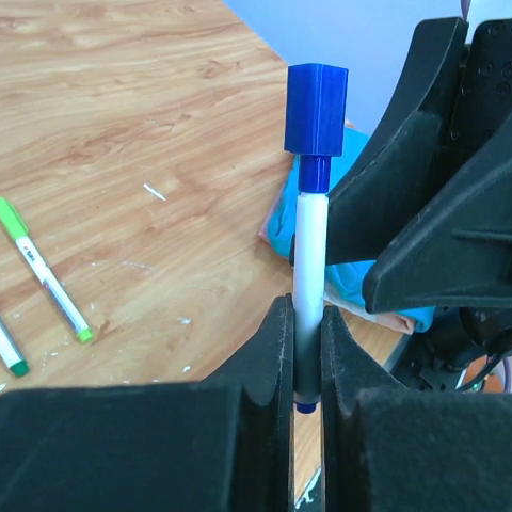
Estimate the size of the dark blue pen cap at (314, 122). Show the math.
Actual size ≈ 2.3 cm
Opposite edges: (313, 157), (318, 64)
Size in the image = sqrt((318 - 313)^2 + (157 - 64)^2) = 93 px
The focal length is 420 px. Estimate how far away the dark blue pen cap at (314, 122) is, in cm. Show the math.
Distance from the camera = focal length * actual size / size in the image = 420 * 2.3 / 93 = 10.4 cm
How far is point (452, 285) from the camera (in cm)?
13.7
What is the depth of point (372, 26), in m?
0.650
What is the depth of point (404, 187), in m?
0.168
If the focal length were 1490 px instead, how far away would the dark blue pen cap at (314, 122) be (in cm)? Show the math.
Distance from the camera = focal length * actual size / size in the image = 1490 * 2.3 / 93 = 36.8 cm
